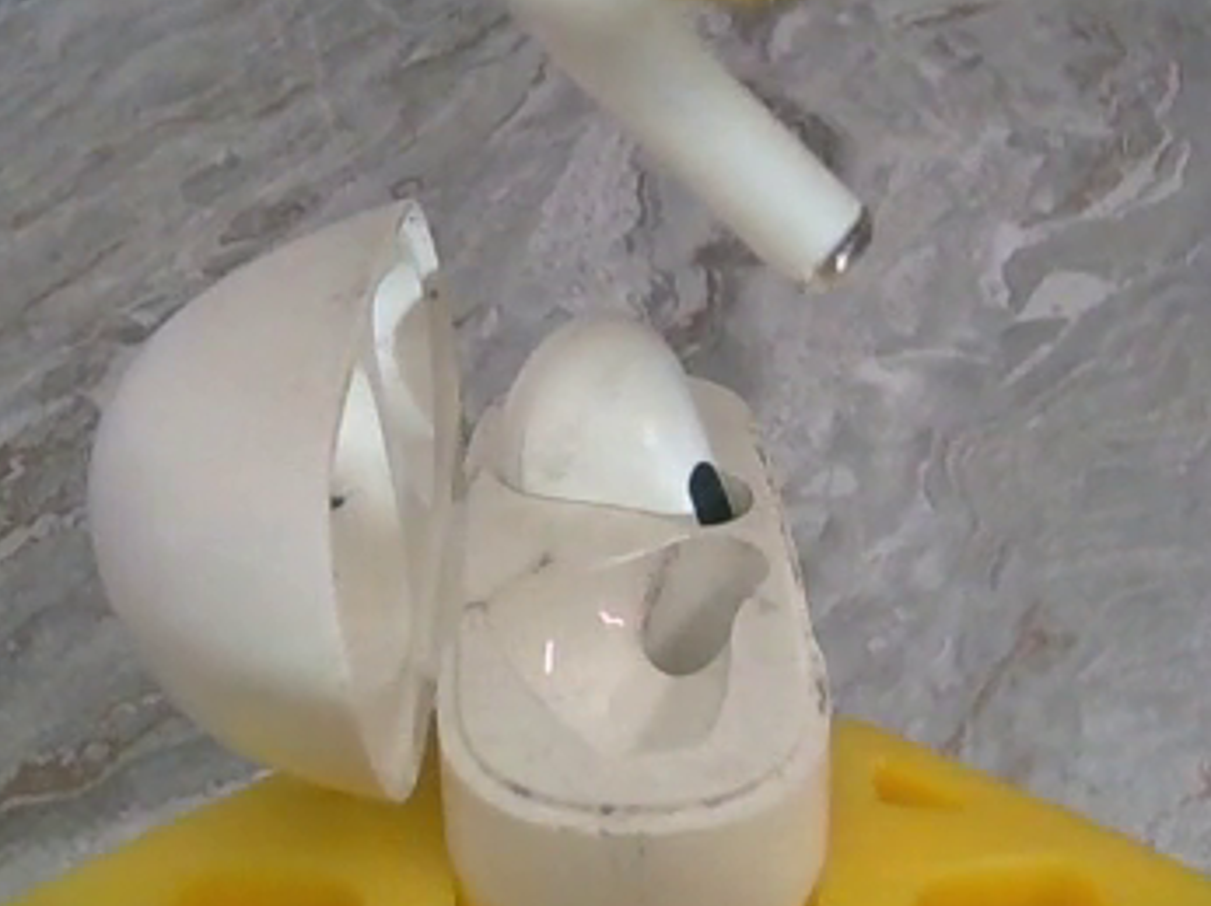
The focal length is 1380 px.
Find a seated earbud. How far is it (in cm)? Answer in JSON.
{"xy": [600, 414], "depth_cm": 8.6}
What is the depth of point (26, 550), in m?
0.39
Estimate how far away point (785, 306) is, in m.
0.44
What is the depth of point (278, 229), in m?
0.50
